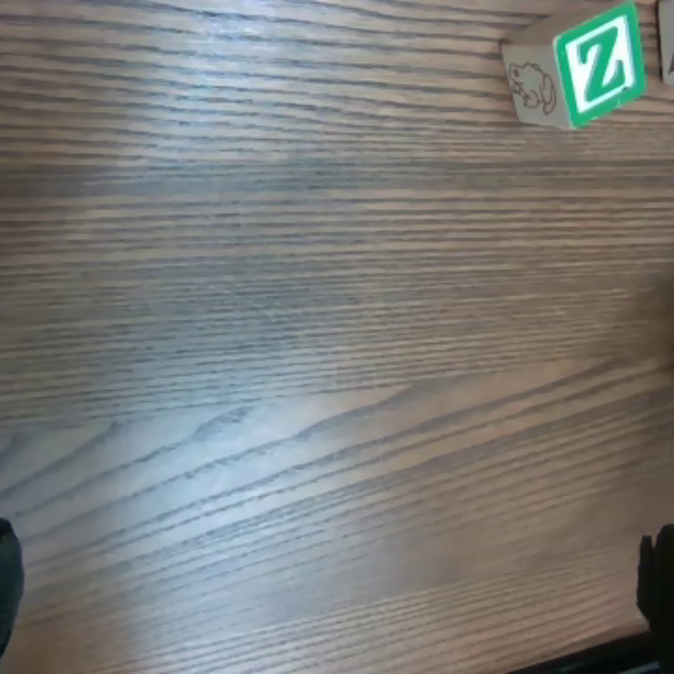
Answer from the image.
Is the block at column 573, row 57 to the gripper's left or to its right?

Looks like right.

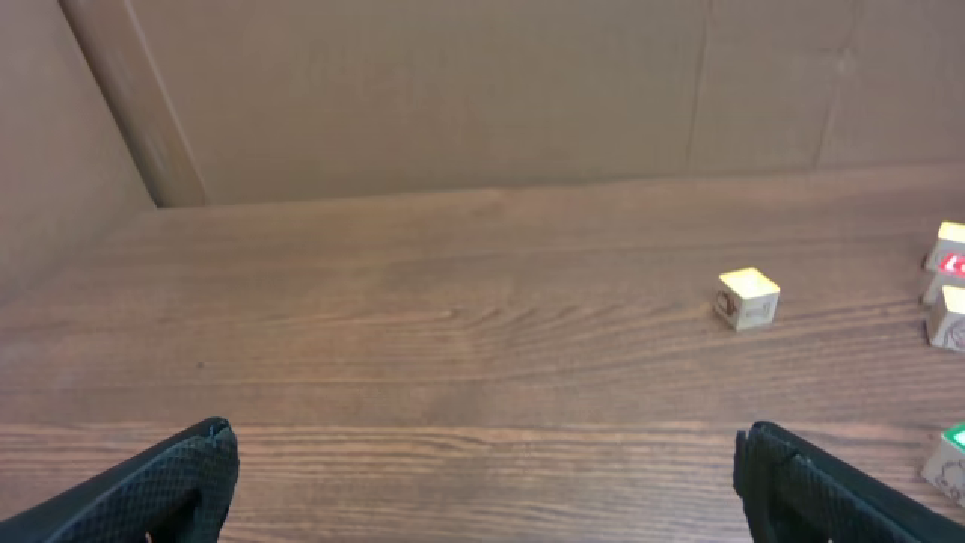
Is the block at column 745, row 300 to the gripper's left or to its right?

Looks like right.

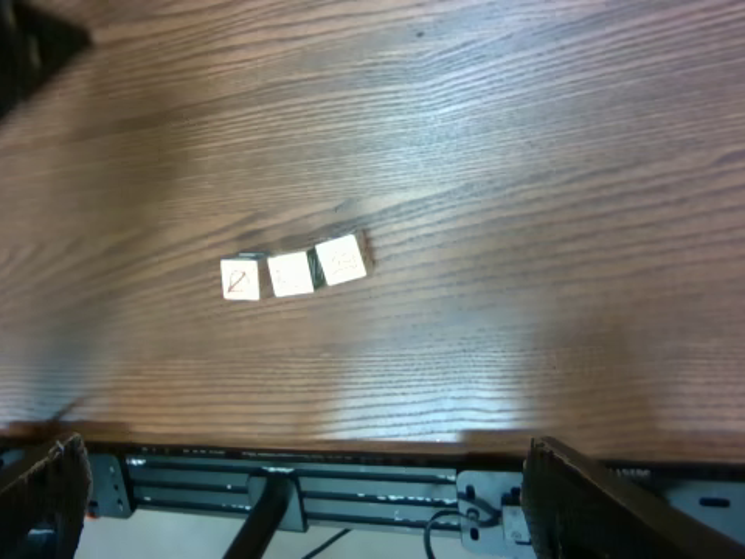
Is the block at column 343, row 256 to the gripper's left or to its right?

Looks like right.

